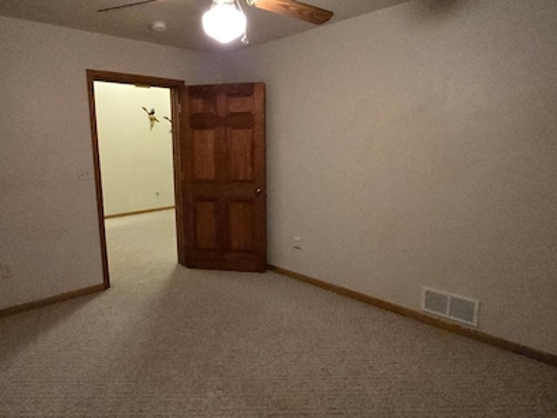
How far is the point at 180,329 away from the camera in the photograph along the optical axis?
103 inches

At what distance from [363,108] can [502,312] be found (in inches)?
67.0

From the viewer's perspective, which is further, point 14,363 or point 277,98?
point 277,98

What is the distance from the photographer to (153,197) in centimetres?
727

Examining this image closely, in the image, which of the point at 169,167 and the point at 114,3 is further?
the point at 169,167

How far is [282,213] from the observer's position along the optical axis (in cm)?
377

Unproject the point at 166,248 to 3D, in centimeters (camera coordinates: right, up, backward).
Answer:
(-148, -52, -472)

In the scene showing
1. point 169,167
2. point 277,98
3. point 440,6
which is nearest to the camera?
point 440,6

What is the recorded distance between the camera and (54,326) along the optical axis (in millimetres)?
2593

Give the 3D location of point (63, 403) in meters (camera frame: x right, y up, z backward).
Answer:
(-1.12, -1.00, -1.82)

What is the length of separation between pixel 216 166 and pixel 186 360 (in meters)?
2.05

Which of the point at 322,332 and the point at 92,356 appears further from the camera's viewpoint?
the point at 322,332

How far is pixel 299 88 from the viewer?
3393 mm

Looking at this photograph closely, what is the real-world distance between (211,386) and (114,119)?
19.2 feet

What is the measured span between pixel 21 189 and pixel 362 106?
2737mm

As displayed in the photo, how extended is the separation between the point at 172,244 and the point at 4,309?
234 cm

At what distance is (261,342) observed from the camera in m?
2.47

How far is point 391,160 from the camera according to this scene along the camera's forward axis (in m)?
2.88

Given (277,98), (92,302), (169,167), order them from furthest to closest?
(169,167)
(277,98)
(92,302)

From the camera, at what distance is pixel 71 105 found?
290 centimetres

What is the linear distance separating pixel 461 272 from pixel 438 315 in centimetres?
36

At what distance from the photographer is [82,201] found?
10.1 feet

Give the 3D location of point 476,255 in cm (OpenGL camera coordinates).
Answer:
(128, -31, -256)
